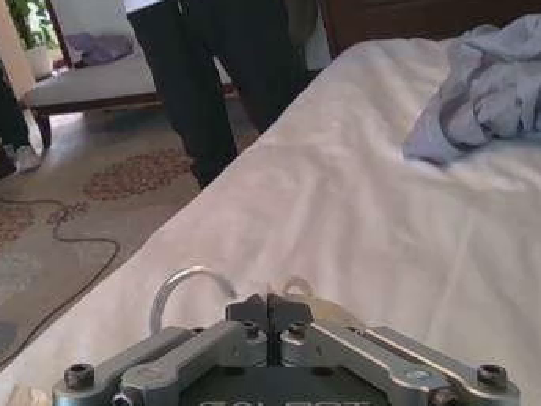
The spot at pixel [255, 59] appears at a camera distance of 1.37 meters.
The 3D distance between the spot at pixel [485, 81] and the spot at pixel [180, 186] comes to 1.94 meters.
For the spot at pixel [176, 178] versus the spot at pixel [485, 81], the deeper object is the spot at pixel [176, 178].
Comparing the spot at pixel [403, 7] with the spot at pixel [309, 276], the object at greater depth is the spot at pixel [403, 7].
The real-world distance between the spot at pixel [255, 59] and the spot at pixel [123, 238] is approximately 1.22 meters.
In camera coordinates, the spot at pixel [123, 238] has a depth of 2.36 meters.
